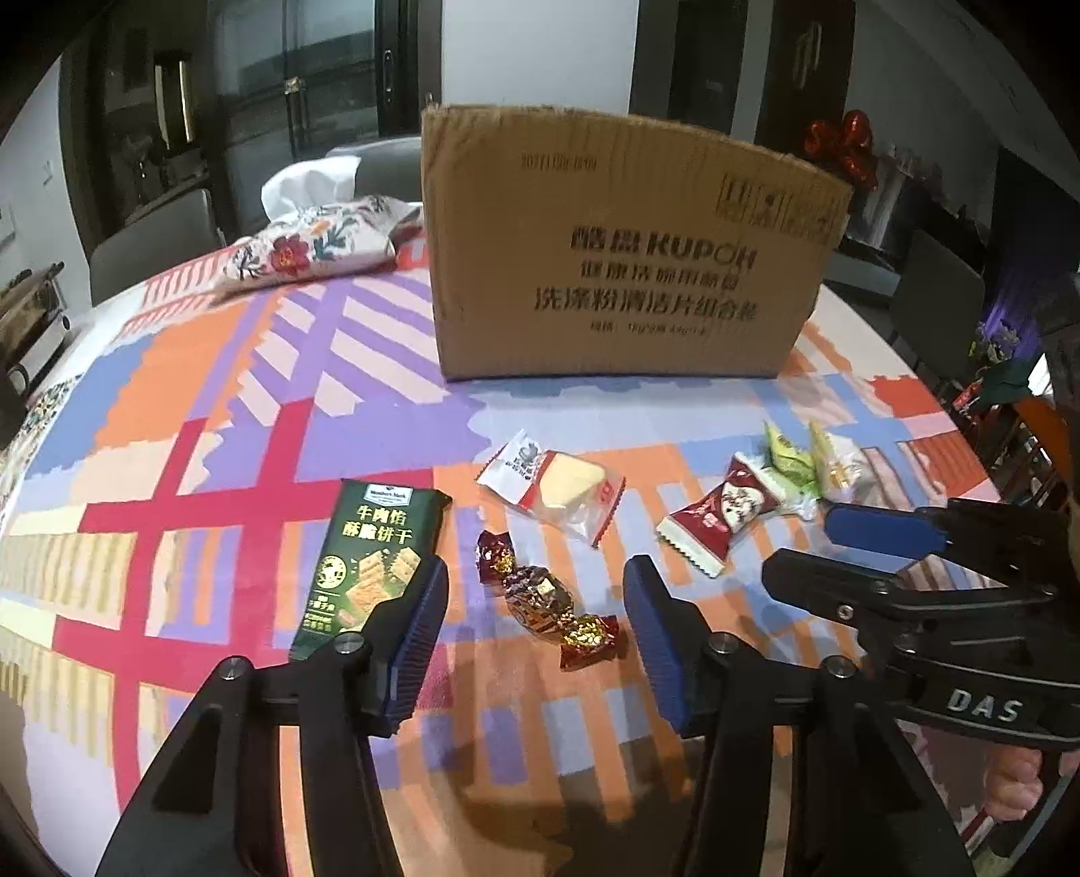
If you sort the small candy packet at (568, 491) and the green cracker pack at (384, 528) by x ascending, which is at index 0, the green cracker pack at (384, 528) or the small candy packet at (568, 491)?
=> the green cracker pack
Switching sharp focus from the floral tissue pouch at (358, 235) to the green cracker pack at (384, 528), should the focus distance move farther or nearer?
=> nearer
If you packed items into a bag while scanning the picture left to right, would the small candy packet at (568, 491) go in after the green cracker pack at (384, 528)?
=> yes
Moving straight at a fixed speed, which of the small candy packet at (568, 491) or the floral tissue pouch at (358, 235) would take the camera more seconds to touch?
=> the floral tissue pouch
